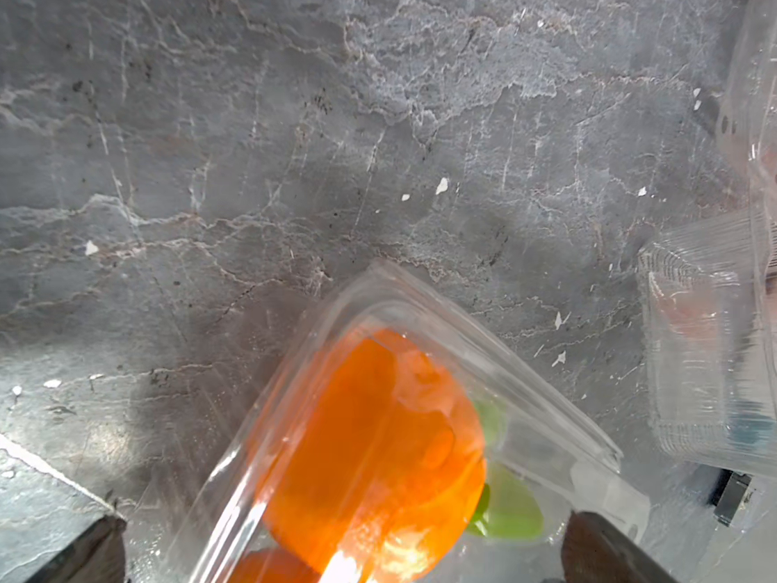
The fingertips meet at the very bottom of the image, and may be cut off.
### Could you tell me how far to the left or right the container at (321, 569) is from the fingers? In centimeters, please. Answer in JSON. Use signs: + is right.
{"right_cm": -0.8}

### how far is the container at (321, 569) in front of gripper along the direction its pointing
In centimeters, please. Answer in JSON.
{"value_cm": 2.0}

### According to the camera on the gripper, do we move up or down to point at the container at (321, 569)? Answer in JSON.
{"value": "down"}

